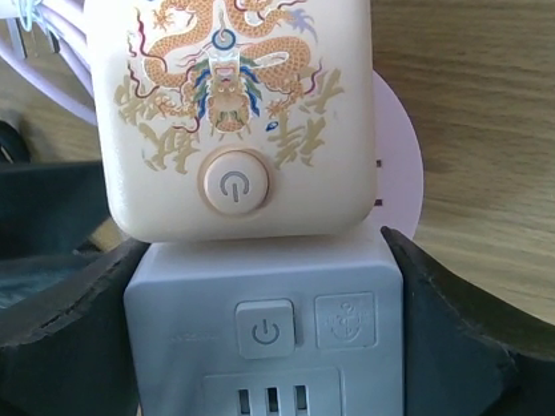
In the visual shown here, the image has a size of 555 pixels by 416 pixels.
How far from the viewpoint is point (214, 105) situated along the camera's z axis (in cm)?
9.8

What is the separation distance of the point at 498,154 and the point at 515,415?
4.95 inches

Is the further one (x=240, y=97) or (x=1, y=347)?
(x=240, y=97)

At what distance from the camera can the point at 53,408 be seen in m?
0.08

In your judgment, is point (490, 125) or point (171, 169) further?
point (490, 125)

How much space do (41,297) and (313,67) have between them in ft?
0.21

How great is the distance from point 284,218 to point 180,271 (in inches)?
0.95

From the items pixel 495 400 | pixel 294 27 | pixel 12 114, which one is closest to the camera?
pixel 495 400

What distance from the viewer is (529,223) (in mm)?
177

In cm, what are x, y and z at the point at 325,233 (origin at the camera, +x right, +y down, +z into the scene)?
(1.0, 0.5, 10.7)

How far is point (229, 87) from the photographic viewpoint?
97 millimetres

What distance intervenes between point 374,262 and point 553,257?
0.346ft

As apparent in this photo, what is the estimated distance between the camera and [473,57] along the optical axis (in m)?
0.16

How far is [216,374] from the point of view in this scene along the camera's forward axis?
4.27 inches

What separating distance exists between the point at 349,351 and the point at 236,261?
0.03 m

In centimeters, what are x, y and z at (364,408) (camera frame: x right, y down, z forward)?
(1.8, 4.1, 10.9)

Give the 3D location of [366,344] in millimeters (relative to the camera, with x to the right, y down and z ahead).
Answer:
(18, 27, 107)

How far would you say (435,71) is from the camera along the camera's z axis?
0.17 metres

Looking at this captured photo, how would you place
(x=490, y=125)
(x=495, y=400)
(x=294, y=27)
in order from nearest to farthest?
(x=495, y=400) < (x=294, y=27) < (x=490, y=125)

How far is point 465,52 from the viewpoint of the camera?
0.16 metres

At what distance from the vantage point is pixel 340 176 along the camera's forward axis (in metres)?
0.10

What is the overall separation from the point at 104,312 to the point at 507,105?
0.13 metres

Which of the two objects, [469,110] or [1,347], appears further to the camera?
[469,110]
